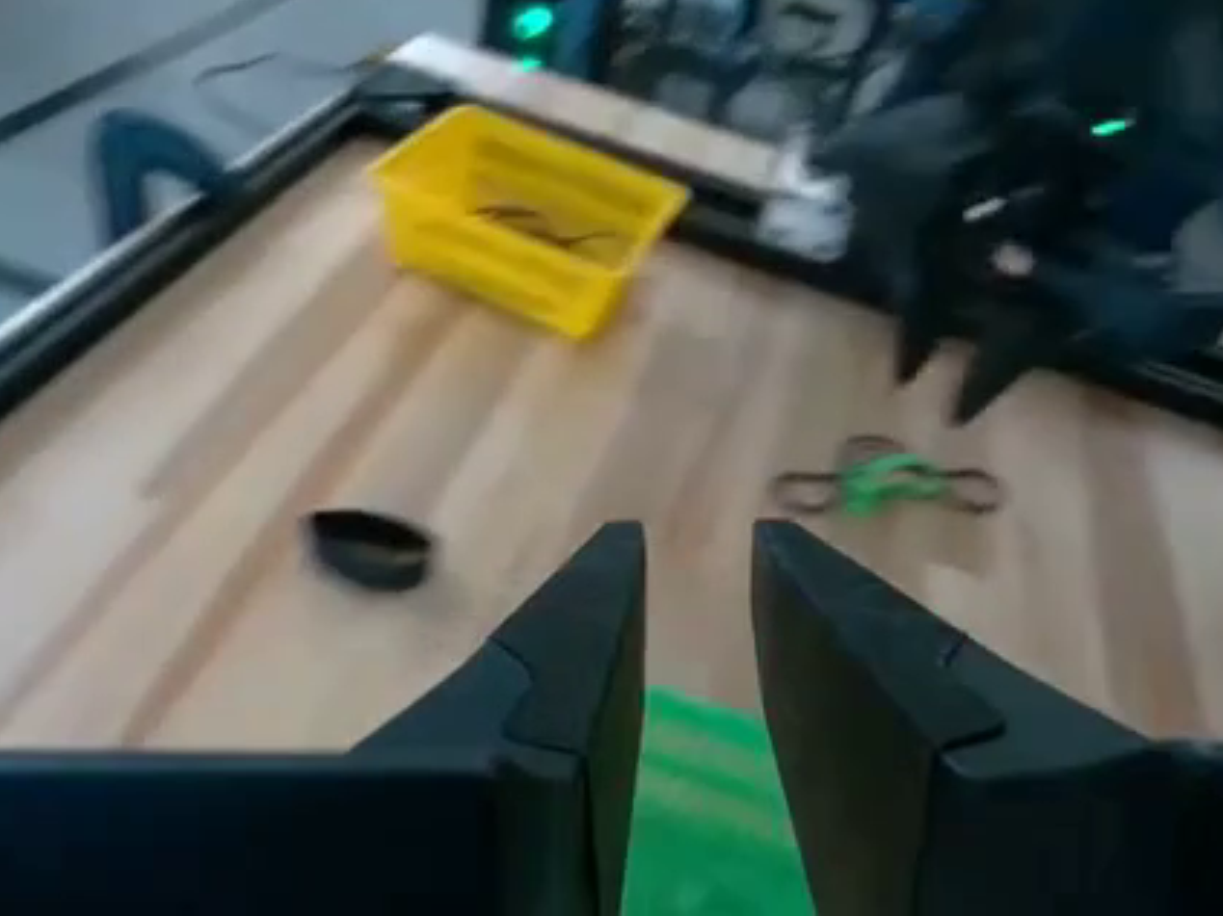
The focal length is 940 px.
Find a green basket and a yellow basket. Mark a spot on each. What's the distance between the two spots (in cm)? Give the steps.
Green basket: at (715, 862), depth ≈ 32.0 cm
Yellow basket: at (547, 261), depth ≈ 48.8 cm
Difference across the image ≈ 24.2 cm
Depth difference = 48.8 - 32.0 = 16.8 cm
Distance = sqrt(difference across the image^2 + depth difference^2) = sqrt(24.2^2 + 16.8^2) = 29.5 cm
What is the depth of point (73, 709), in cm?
31.7
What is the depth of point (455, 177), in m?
0.58
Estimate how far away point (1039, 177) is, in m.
0.34
